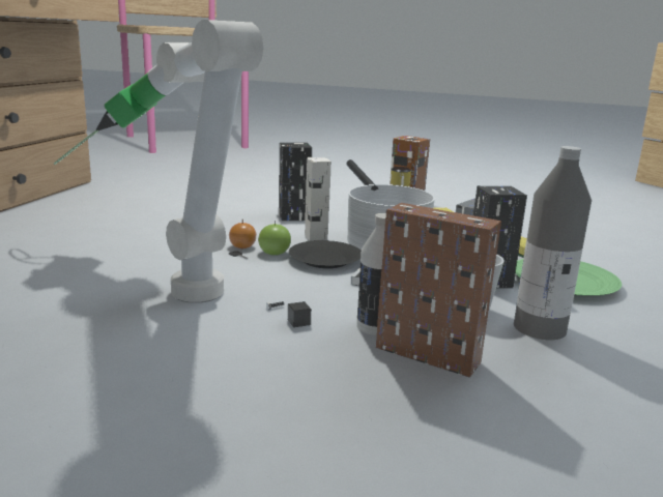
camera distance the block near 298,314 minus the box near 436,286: 5.2 inches.
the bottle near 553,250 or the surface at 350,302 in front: The bottle near 553,250.
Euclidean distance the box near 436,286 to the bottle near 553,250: 8.8 inches.
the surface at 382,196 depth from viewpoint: 60.1 inches.
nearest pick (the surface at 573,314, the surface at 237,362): The surface at 237,362.
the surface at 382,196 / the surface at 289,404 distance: 32.1 inches.
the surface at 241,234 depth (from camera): 52.7 inches.
